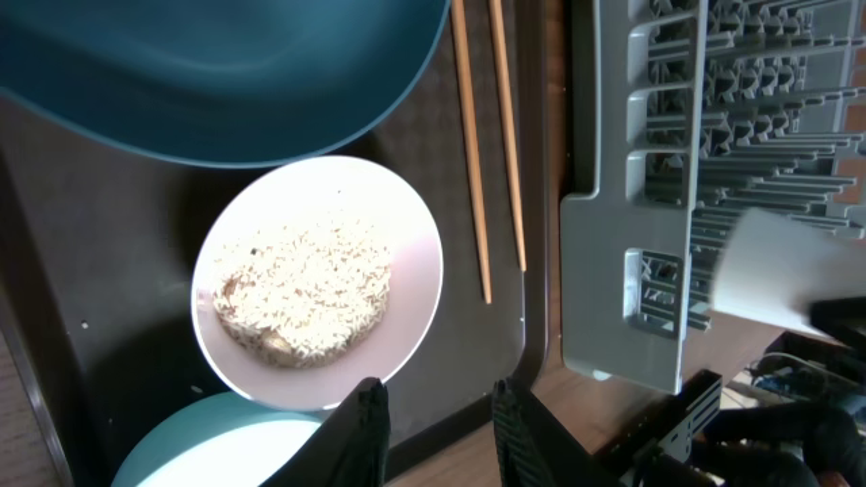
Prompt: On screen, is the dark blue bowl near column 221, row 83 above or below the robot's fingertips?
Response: above

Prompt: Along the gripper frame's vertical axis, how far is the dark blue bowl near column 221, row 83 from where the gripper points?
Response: up: 2 inches

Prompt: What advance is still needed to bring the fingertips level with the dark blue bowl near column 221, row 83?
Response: 6 inches

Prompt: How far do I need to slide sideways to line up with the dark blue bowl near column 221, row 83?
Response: left: 4 inches

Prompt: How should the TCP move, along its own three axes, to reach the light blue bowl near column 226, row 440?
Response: left: 3 inches; down: 3 inches; forward: 2 inches

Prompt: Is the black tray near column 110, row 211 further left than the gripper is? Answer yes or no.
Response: yes

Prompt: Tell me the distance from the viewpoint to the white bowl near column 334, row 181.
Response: 8 inches

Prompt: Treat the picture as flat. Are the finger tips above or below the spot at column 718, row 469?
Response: above

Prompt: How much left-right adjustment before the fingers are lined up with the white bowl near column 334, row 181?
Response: left: 2 inches

